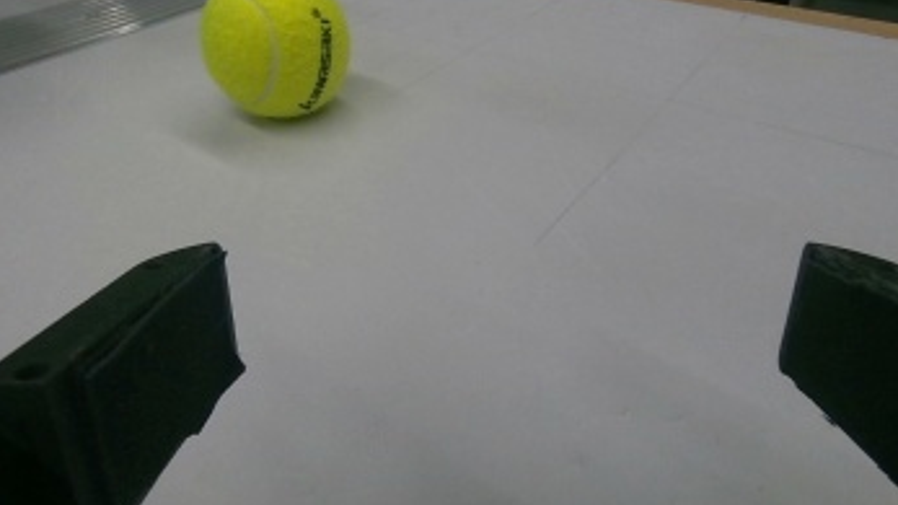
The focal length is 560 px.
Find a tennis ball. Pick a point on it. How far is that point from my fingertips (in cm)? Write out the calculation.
Where the fingertips would meet: at (503, 289), depth ≈ 11.2 cm
Tennis ball: at (275, 34), depth ≈ 22.9 cm
Ahead = object depth − fingertip depth = 22.9 − 11.2 = 11.7 cm
Right of the fingertips ≈ -8.4 cm
Down from the fingertips ≈ -9.5 cm
Total distance = √(ahead² + right² + down²) = √(11.7² + (-8.4)² + (-9.5)²) = 17.3 cm
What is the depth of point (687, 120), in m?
0.26
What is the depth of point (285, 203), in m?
0.22
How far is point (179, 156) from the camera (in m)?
0.25
